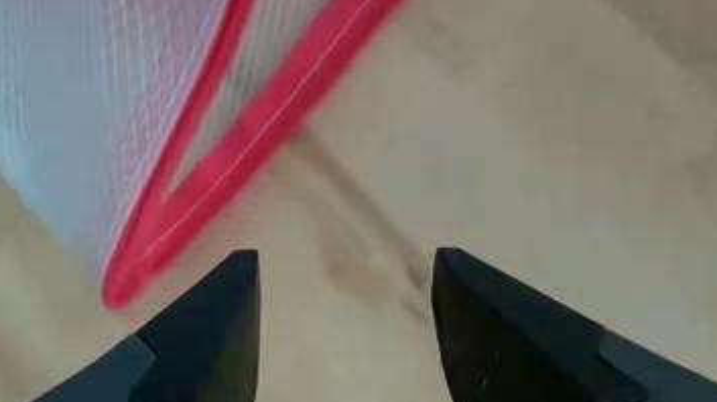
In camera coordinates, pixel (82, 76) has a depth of 22 cm.
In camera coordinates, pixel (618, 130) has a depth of 17 cm.
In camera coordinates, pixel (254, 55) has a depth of 20 cm.
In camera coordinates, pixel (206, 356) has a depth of 7 cm.
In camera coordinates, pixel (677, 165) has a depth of 17 cm.
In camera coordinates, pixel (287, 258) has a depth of 21 cm.
